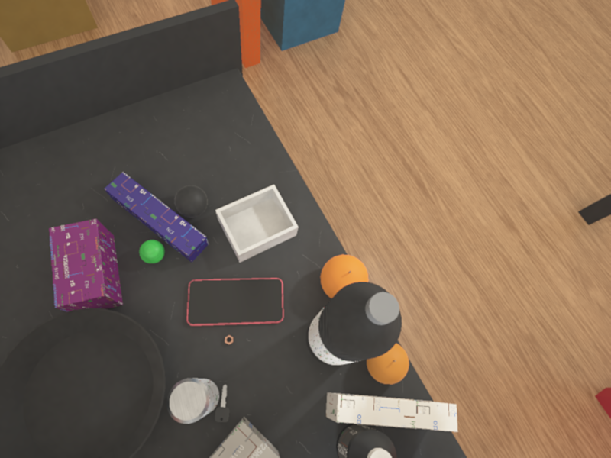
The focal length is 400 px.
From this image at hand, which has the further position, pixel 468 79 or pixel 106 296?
pixel 468 79

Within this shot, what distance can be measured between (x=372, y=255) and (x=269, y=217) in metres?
0.866

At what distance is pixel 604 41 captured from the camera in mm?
2092

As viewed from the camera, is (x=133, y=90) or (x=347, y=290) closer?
(x=347, y=290)

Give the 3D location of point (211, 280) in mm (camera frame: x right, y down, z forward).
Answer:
(-160, 88, 688)

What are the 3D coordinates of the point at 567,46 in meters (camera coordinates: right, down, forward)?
(1.328, -0.925, 2.049)

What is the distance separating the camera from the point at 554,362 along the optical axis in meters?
1.469

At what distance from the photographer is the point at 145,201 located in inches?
27.22

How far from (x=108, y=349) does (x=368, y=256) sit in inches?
41.70

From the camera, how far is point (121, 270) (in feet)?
2.252

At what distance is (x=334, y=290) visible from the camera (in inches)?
25.71

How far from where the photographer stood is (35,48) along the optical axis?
1709 millimetres

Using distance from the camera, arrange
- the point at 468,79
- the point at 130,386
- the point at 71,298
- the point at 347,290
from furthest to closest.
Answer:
the point at 468,79
the point at 130,386
the point at 71,298
the point at 347,290

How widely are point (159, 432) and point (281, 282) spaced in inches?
11.53

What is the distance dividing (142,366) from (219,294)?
0.161 m

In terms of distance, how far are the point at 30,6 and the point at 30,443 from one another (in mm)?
1674

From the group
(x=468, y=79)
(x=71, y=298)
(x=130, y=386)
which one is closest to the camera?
(x=71, y=298)

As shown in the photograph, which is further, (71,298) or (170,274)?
(170,274)

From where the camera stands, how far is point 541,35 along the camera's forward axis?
2059 mm

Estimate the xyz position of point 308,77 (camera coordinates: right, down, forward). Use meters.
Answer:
(0.012, -0.679, 1.808)

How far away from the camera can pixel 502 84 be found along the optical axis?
1.915 meters

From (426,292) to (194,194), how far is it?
1085 millimetres

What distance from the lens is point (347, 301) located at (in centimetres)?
44.4
